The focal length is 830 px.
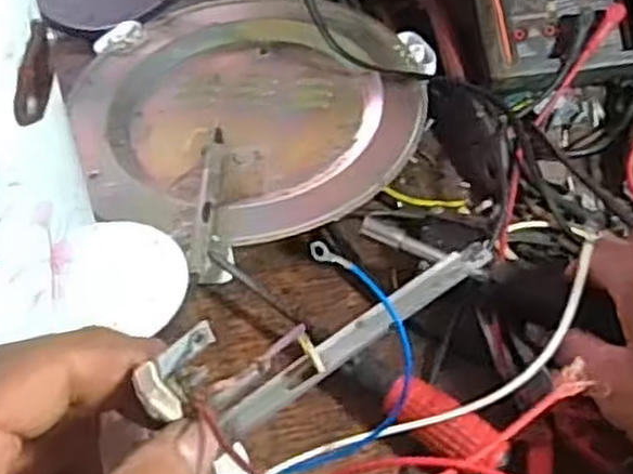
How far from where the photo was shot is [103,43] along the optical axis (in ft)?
1.757

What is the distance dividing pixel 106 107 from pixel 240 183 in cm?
10.5

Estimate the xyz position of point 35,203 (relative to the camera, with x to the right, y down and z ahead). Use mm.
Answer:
(-99, -13, 305)

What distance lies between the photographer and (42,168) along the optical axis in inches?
12.09

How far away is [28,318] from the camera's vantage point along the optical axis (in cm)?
31.9

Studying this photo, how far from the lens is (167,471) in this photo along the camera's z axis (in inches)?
9.65

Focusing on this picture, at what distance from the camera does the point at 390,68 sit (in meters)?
0.494

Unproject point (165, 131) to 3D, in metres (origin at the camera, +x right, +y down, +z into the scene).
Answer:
(-0.087, -0.063, 0.487)

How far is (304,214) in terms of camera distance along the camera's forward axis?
1.437 ft

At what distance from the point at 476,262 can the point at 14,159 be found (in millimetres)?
159

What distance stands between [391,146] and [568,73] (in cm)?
11.8

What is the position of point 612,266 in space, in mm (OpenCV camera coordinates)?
(123, 12, 335)

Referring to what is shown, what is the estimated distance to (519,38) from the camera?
1.599 feet

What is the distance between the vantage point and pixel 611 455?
344 mm

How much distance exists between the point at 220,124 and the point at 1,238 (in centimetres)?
21.9

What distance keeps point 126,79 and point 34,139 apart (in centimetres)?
22.9

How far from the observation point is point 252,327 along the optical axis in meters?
0.414
